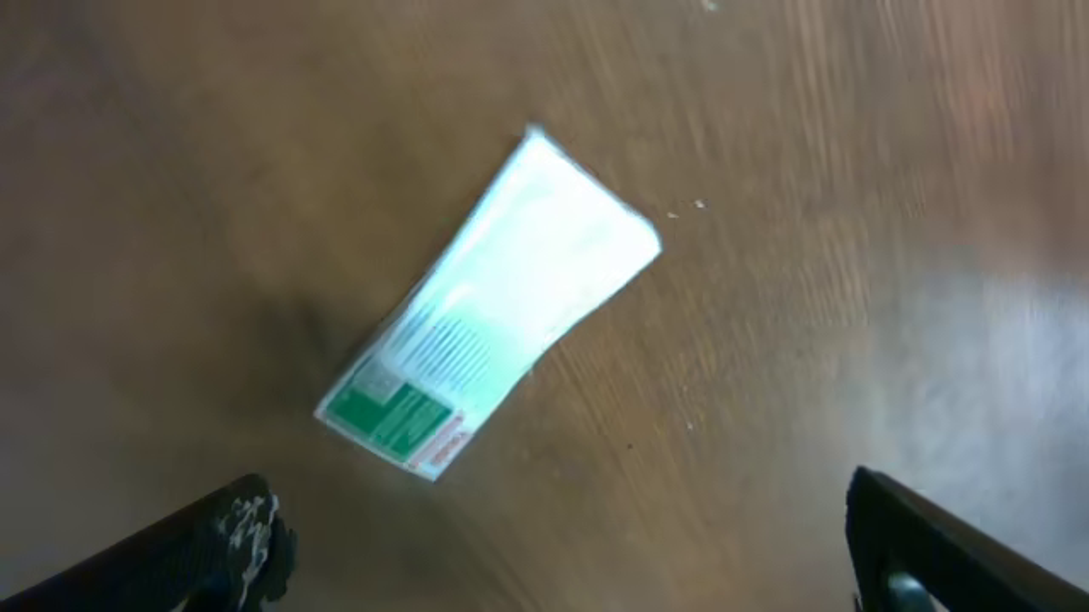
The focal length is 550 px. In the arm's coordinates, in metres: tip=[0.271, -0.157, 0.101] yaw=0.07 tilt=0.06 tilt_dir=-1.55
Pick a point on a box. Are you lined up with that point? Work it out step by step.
Box: pixel (489, 306)
Spot straight below the gripper: (542, 292)
Gap right in the picture ≈ -0.016 m
Gap up in the picture ≈ -0.005 m
Picture right, in the arm's axes = (cos(yaw), sin(yaw)) = (cos(0.07), sin(0.07)) = (0.998, 0.070)
Picture up, in the arm's axes = (-sin(yaw), cos(yaw)) = (-0.070, 0.998)
Move = gap right × picture right + gap up × picture up = -0.016 × (0.998, 0.070) + (-0.005) × (-0.070, 0.998) = (-0.016, -0.006) m
Target = tip + move = (0.271, -0.157) + (-0.016, -0.006) = (0.255, -0.163) m
Distance to move = √((-0.016)² + (-0.006)²) = 0.017 m
Lined up (within 0.02 m)? 0.017 < 0.02, so yes
